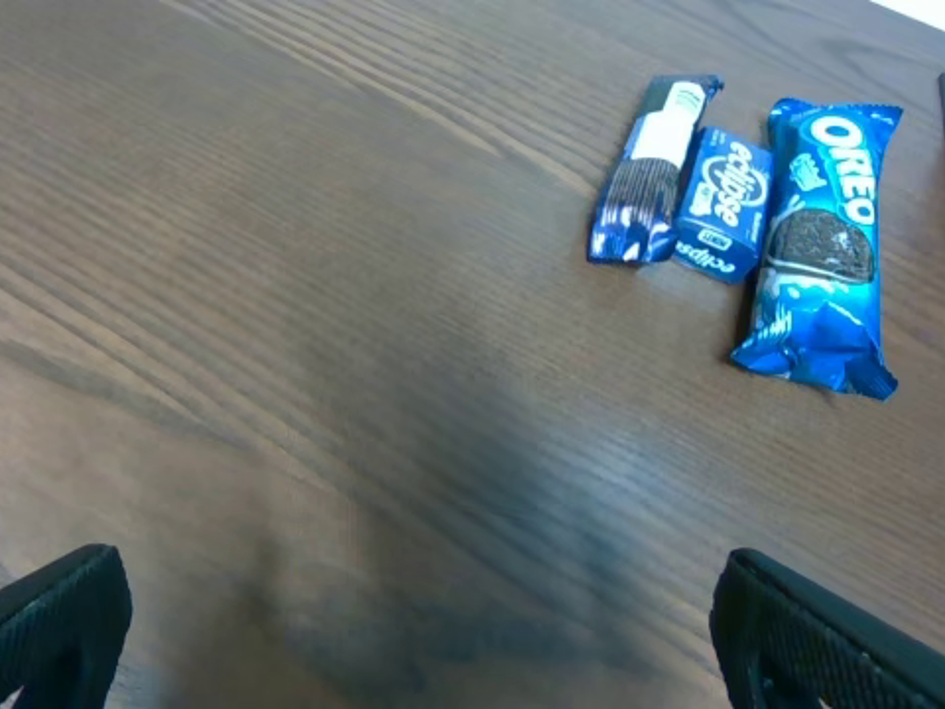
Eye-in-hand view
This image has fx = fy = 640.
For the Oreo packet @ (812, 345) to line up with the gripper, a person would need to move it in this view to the left.
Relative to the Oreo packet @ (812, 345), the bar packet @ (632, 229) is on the left in the image.
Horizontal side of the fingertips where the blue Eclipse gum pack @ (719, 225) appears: right
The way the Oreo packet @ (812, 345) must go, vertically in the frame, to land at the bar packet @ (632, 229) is up.
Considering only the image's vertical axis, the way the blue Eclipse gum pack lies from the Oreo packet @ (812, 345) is up.
